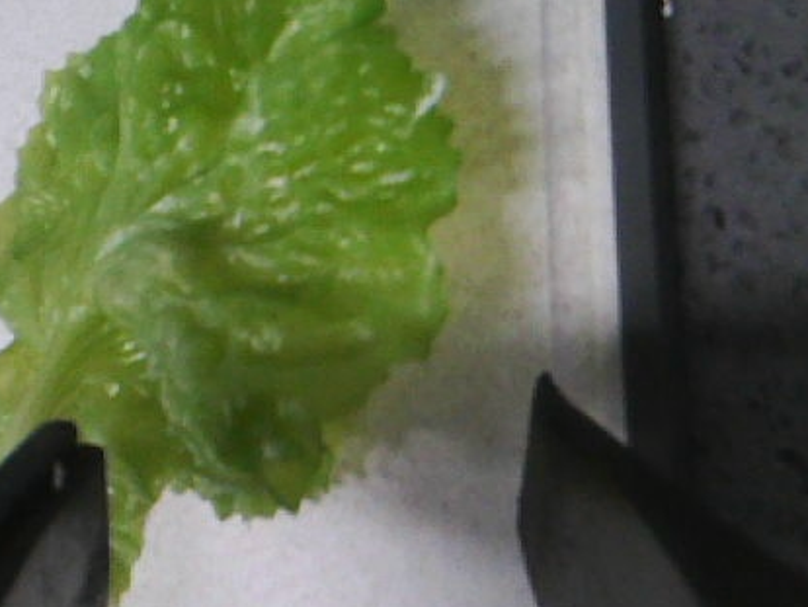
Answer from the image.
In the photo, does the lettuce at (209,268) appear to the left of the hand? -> Yep.
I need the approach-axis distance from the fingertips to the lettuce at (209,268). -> ~4.4 cm.
